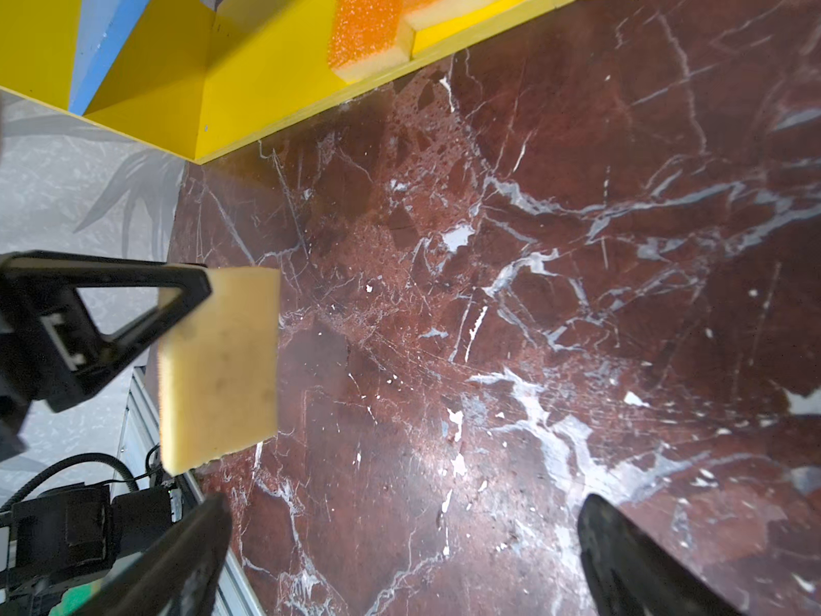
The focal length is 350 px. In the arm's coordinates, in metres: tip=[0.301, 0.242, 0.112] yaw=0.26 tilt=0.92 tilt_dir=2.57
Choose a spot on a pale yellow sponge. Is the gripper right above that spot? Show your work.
Pale yellow sponge: at (218, 367)
Spot straight below the gripper: (534, 444)
Offset right in the image ≈ -0.159 m
Offset up in the image ≈ 0.037 m
Image right, in the arm's axes = (cos(yaw), sin(yaw)) = (cos(0.26), sin(0.26)) = (0.966, 0.257)
Image up, in the arm's axes = (-sin(yaw), cos(yaw)) = (-0.257, 0.966)
Move = offset right * image right + offset up * image up = -0.159 * (0.966, 0.257) + 0.037 * (-0.257, 0.966) = (-0.163, -0.005) m
Target = tip + move = (0.301, 0.242) + (-0.163, -0.005) = (0.138, 0.237) m
Length of the move = sqrt((-0.163)^2 + (-0.005)^2) = 0.163 m
Lined up (within 0.02 m)? 0.163 >= 0.02, so no
